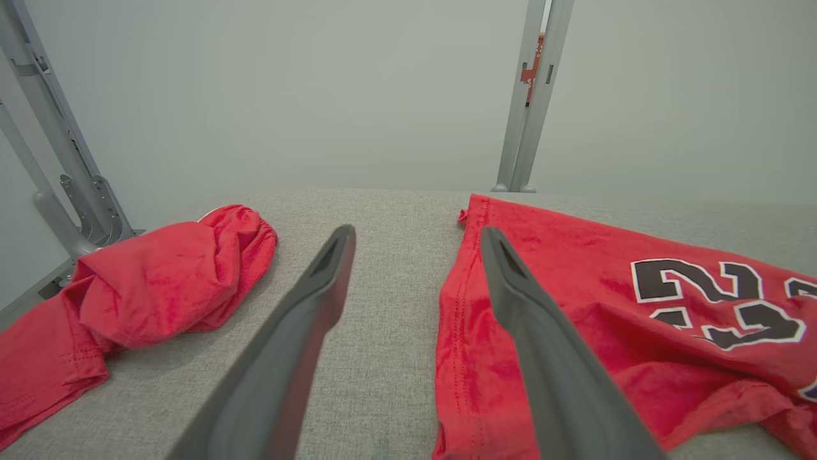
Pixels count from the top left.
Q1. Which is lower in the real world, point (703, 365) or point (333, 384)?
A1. point (333, 384)

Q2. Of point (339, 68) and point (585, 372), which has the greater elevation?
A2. point (585, 372)

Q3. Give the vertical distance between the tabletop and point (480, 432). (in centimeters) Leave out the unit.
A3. 1.5

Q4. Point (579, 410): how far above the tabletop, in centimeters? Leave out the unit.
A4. 13.3

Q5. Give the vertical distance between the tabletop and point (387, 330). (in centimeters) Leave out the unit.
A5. 0.0

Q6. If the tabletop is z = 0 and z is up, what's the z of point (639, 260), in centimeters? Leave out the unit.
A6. 2.8

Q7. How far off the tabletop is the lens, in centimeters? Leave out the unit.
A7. 19.0

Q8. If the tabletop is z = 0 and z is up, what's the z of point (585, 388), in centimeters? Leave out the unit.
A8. 13.4

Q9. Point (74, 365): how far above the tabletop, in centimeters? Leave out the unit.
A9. 1.9

